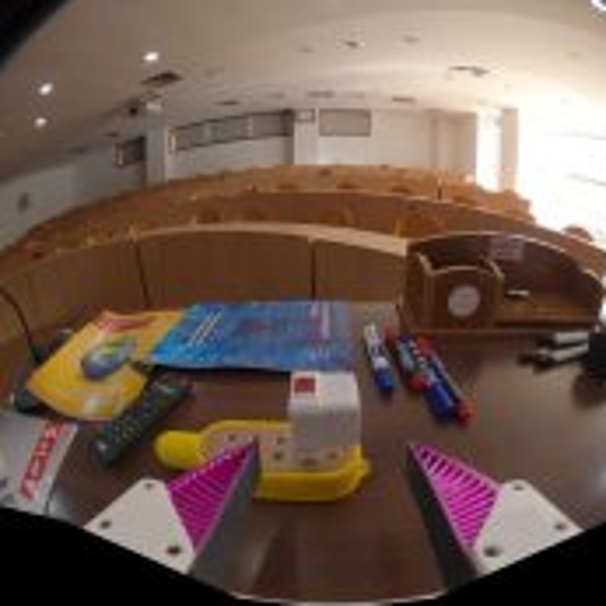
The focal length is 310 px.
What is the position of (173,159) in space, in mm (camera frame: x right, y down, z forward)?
(-3237, -3551, 6409)

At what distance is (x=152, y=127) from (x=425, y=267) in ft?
23.739

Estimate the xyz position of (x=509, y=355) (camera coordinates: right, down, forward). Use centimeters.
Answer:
(29.5, 7.0, 36.4)

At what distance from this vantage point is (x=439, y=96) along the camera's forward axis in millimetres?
3899

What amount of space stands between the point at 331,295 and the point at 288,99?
5012mm

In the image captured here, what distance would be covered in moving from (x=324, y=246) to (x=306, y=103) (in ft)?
17.157

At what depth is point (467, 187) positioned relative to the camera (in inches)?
116.01

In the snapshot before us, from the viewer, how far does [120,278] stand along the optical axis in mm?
2518

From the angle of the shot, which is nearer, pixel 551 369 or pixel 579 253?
pixel 551 369

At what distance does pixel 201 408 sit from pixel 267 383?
0.280 feet

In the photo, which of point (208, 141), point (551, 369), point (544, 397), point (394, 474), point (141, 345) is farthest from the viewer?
point (208, 141)

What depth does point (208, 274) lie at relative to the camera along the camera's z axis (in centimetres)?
225.1

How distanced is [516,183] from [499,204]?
79.80 inches

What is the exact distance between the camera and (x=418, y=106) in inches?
196.93

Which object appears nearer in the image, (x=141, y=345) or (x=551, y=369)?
(x=551, y=369)

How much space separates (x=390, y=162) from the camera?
6187mm

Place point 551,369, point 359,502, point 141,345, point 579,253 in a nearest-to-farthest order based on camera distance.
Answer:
point 359,502
point 551,369
point 141,345
point 579,253

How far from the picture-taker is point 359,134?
19.664ft

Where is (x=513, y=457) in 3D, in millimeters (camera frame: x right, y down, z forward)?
(200, 145, 214)

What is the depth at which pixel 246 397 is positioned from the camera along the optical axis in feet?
1.095

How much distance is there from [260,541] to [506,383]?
32.9 cm

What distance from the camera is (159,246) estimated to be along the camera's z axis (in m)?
2.318

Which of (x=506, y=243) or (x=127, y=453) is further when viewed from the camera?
(x=506, y=243)
